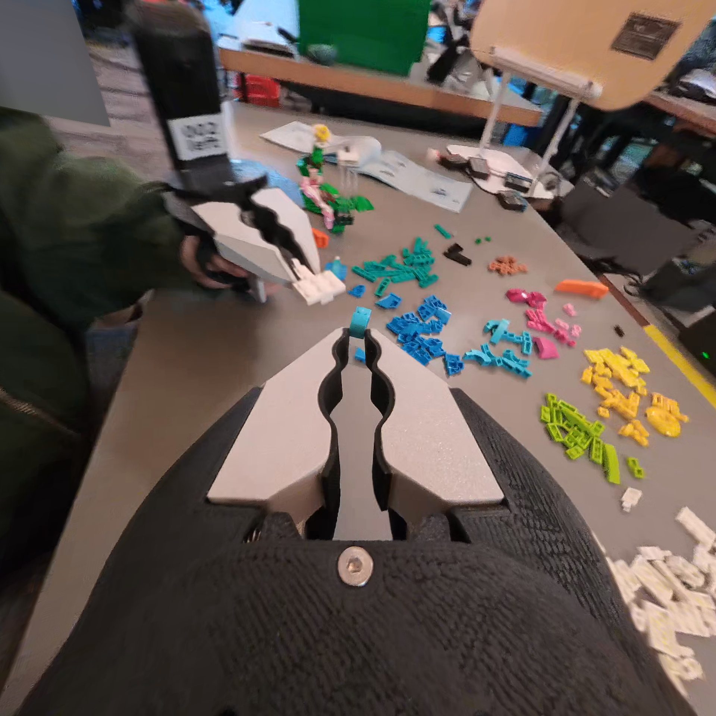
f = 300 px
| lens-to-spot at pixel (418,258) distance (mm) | 394 |
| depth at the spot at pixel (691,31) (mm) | 401 |
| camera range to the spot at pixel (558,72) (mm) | 486 |
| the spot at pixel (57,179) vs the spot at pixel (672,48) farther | spot at pixel (672,48) |
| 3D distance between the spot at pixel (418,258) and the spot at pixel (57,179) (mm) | 359 |
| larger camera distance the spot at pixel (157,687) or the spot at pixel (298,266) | spot at pixel (298,266) |
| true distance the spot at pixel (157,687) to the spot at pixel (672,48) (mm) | 756 |
